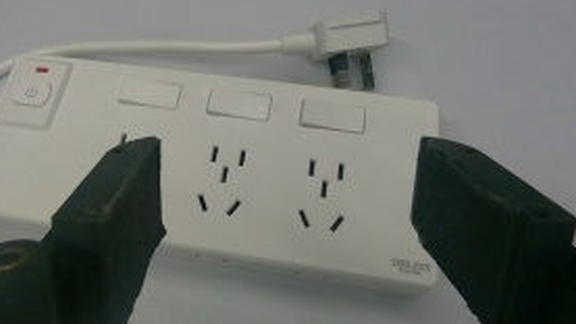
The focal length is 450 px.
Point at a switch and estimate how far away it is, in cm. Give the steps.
Pixel: (331, 115)
Edges: (302, 112), (364, 119)
Size in the image = sqrt((364 - 302)**2 + (119 - 112)**2) = 62 px
True size ~ 2.9 cm
Distance = focal length * true size / size in the image = 450 * 2.9 / 62 = 21.0 cm
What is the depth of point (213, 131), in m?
0.21
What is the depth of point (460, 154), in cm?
9.1
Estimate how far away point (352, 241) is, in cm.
18.6
